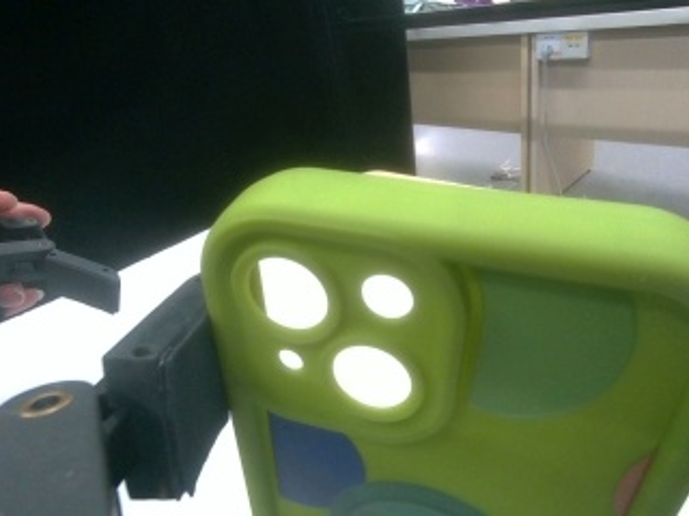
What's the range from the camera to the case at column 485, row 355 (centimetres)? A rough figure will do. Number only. 7
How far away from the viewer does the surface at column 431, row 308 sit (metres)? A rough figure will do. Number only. 0.07
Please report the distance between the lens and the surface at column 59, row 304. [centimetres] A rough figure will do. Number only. 46
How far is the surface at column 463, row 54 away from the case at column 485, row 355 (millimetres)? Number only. 1852
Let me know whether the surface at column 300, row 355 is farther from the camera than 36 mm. yes
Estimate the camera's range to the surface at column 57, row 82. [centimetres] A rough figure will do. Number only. 102
